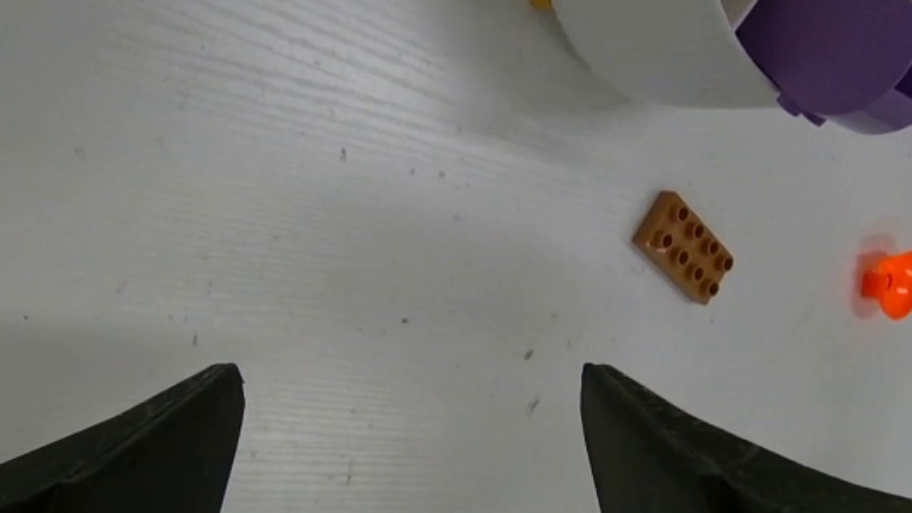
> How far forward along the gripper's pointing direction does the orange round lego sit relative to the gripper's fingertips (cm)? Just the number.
20.8
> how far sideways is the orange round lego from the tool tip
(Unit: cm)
right 31.5
